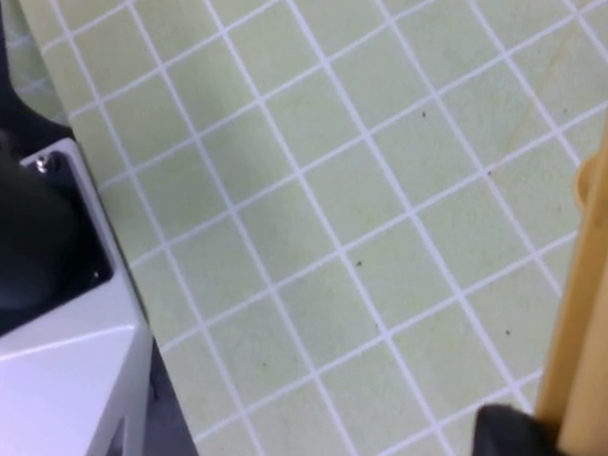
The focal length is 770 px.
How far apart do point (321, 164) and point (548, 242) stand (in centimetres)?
12.4

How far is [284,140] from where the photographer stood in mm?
433

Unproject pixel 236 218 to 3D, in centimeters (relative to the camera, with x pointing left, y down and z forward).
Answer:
(3.7, -0.5, 42.7)

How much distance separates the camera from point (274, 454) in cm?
38.4

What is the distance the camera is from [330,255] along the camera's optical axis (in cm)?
40.8

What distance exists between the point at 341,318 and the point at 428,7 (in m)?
0.178

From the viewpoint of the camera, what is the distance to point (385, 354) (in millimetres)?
384

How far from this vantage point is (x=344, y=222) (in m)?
0.411

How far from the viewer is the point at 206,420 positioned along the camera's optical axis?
39.7cm

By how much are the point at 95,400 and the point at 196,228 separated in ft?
0.350

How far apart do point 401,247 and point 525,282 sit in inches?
2.49

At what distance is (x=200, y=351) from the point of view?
40.7 cm

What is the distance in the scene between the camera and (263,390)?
15.51 inches

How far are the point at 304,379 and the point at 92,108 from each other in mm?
209

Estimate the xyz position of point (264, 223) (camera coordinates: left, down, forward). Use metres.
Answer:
(0.022, -0.002, 0.422)

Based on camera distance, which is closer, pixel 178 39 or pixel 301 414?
pixel 301 414

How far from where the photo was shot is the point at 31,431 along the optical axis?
41.3 centimetres

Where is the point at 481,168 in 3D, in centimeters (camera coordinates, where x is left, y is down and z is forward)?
(-9.1, -3.1, 40.2)

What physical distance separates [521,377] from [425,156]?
12.3 centimetres
